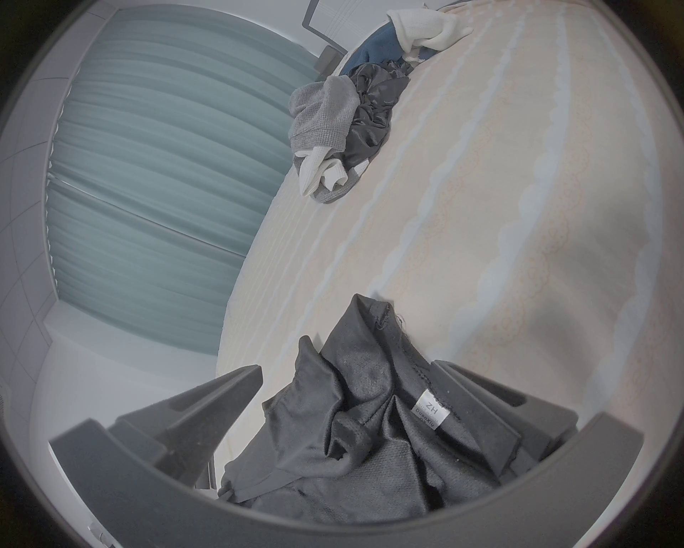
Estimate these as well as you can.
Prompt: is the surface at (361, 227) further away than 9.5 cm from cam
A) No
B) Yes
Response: B

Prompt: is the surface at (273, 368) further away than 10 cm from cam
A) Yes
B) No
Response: A

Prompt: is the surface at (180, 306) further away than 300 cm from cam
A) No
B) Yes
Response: A

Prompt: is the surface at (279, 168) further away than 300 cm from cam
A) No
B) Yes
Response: A

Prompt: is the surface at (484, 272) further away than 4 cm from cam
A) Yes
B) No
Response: A

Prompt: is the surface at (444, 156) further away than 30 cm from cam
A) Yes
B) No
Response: B

